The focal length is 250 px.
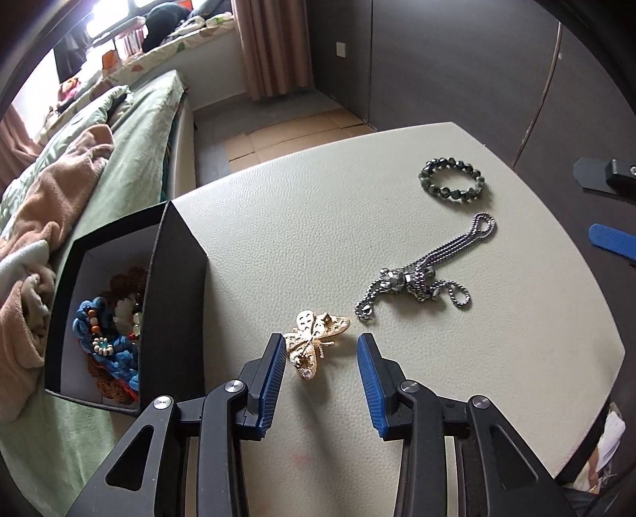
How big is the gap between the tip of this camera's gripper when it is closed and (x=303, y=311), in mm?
21

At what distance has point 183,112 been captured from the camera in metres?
0.792

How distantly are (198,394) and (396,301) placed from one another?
0.130 metres

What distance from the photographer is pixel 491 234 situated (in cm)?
16.3

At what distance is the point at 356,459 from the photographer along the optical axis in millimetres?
103

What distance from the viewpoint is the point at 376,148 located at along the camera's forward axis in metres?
0.218

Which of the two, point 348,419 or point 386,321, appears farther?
point 386,321

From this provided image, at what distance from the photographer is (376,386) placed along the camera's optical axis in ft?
0.256

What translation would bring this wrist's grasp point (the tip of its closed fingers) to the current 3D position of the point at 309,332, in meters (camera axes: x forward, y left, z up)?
(0.002, 0.006, 0.004)

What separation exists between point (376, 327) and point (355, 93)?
1.262 meters

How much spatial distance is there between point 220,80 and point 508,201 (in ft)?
5.447

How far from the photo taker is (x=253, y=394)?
2.82 inches

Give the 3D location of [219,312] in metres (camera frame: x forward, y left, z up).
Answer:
(0.148, 0.065, -0.023)

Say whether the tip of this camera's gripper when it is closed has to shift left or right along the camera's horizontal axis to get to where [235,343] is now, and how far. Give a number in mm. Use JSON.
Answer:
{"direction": "left", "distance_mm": 50}

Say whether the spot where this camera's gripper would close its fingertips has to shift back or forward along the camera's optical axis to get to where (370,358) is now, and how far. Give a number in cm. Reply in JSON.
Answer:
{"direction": "back", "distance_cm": 3.5}

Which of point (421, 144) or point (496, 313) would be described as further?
point (421, 144)

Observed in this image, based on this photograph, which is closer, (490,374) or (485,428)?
(485,428)

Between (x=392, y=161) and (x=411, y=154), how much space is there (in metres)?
0.027

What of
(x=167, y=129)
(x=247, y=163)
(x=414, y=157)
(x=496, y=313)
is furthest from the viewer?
(x=247, y=163)

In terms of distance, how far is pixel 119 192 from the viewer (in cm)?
24.8

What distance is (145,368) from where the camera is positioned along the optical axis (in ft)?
0.248

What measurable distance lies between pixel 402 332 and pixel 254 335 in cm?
8.7

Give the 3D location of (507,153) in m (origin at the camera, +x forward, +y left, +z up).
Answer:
(0.441, -0.492, 0.324)

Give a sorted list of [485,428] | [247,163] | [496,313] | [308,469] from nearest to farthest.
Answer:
[485,428] < [308,469] < [496,313] < [247,163]

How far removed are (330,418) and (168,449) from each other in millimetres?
89

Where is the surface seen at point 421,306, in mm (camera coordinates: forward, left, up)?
(142, -63, -18)

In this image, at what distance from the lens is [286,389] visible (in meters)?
0.124
